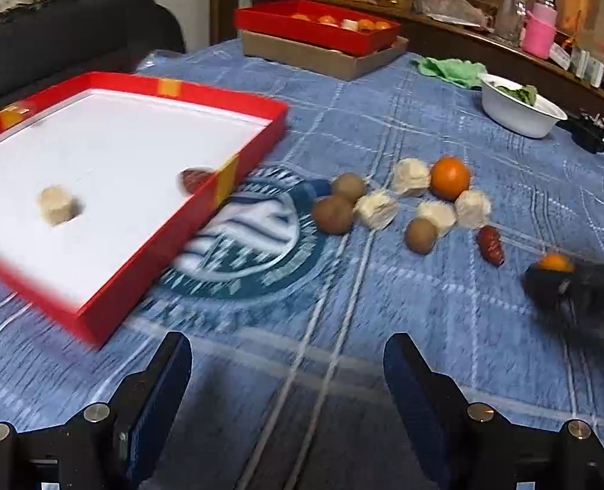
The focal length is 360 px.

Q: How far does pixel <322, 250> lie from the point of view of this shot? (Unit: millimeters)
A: 216mm
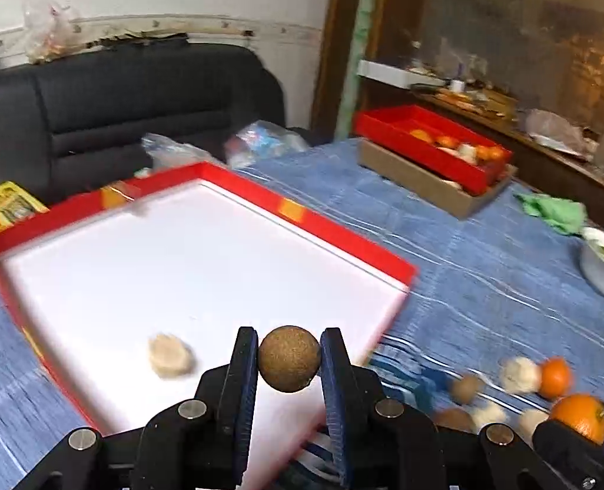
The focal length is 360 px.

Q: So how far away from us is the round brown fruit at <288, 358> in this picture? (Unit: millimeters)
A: 109mm
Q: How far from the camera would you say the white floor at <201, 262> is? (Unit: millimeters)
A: 290mm
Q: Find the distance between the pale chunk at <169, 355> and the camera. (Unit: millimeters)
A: 192mm
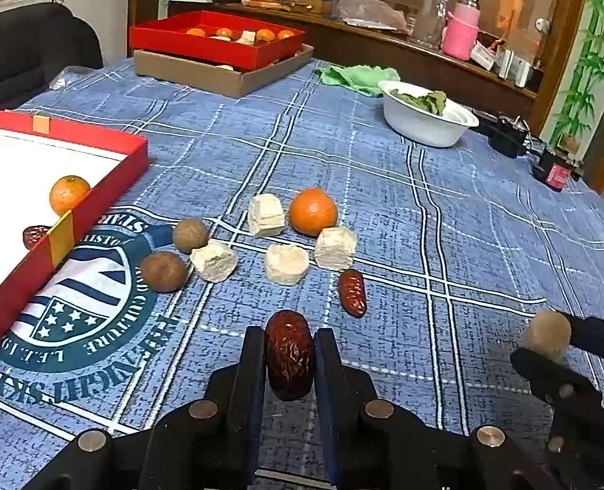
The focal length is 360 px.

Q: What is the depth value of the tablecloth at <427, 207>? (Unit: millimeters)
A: 324mm
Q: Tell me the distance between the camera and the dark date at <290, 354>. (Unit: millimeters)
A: 111mm
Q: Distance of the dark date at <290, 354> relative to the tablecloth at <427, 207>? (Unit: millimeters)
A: 255mm
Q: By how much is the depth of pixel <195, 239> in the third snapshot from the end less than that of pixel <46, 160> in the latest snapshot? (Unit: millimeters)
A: 62mm
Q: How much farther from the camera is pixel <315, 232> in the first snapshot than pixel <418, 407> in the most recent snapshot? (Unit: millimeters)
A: 57mm
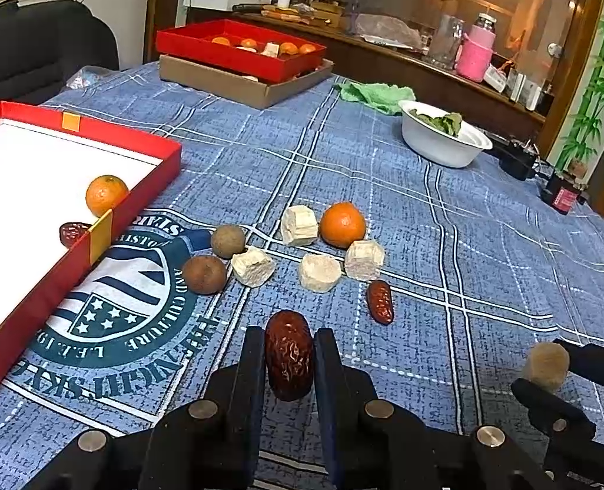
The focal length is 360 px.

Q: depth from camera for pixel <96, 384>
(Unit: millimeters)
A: 149mm
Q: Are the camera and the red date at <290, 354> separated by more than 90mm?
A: Yes
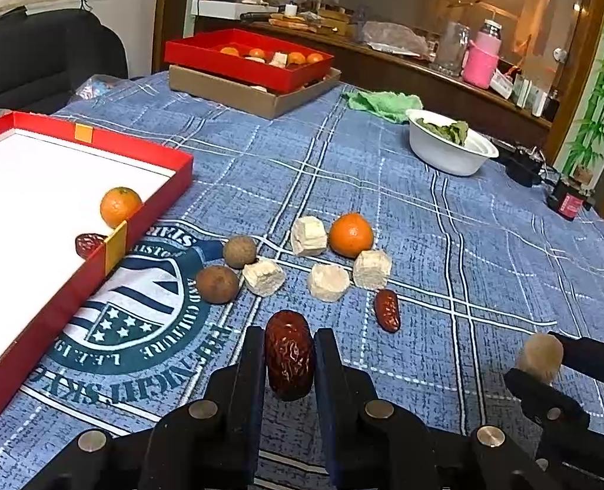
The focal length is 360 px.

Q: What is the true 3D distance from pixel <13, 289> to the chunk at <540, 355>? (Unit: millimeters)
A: 309mm
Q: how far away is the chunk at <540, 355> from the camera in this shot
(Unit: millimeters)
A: 152mm
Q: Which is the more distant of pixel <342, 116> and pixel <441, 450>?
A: Pixel <342, 116>
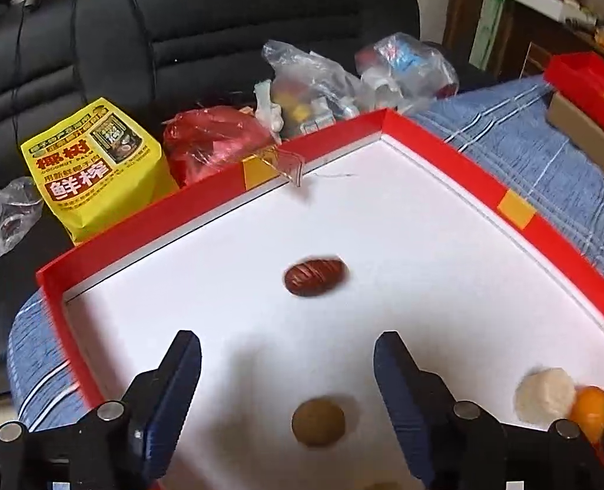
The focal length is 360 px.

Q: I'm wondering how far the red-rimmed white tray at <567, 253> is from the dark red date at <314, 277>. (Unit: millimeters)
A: 177mm
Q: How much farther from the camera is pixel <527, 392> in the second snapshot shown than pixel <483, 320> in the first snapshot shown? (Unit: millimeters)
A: 36mm
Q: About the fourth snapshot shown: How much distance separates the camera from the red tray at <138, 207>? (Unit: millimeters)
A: 248mm
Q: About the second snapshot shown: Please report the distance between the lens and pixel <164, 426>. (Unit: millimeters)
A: 69mm
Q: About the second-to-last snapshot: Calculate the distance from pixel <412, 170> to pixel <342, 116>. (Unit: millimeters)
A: 194mm
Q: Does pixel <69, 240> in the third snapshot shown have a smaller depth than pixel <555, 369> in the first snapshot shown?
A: No
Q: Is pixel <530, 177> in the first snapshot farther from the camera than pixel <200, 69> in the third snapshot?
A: No
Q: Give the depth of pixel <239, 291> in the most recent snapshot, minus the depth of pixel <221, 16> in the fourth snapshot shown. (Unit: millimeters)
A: -822mm
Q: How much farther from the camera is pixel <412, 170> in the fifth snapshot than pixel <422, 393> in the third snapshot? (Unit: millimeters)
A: 257mm
